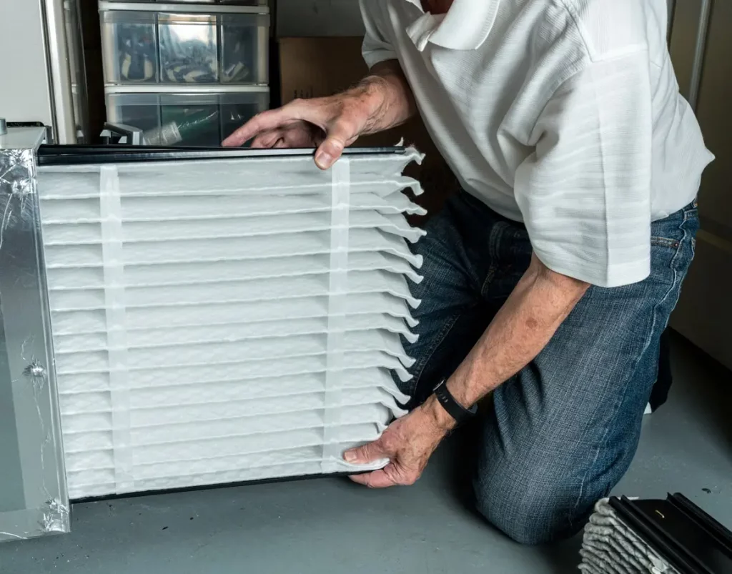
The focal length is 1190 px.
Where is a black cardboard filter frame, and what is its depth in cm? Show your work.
Pixel: (175, 154)
Edge pixels: (37, 159), (403, 151)
Apparent size = √((403 - 37)² + (159 - 151)²) = 366 px
Physical size ≈ 44.1 cm
Depth = focal length × physical size / apparent size = 1190 × 44.1 / 366 = 143.4 cm
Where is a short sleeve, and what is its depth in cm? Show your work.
Pixel: (593, 176)
Edge pixels: (582, 279), (605, 61)
Apparent size = √((605 - 582)² + (279 - 61)²) = 219 px
Physical size ≈ 27.4 cm
Depth = focal length × physical size / apparent size = 1190 × 27.4 / 219 = 148.9 cm
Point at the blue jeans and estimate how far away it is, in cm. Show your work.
Pixel: (561, 386)
Edge pixels: (520, 224), (573, 532)
Apparent size = √((573 - 520)² + (532 - 224)²) = 313 px
Physical size ≈ 46.7 cm
Depth = focal length × physical size / apparent size = 1190 × 46.7 / 313 = 177.5 cm
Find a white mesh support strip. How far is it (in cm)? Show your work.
Pixel: (115, 324)
Edge pixels: (109, 165), (124, 490)
Apparent size = √((124 - 109)² + (490 - 165)²) = 325 px
Physical size ≈ 41.2 cm
Depth = focal length × physical size / apparent size = 1190 × 41.2 / 325 = 150.9 cm
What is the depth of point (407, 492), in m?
1.860
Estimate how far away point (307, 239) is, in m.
1.553
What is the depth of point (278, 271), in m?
1.538
